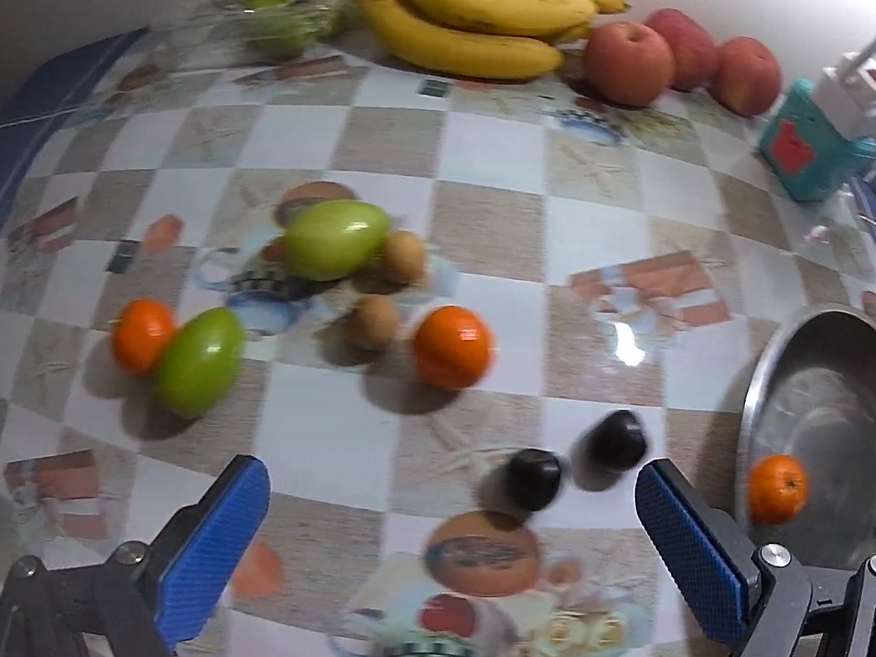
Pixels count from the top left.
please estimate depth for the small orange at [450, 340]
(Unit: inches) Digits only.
7.2
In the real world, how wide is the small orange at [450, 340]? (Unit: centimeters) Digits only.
3.5
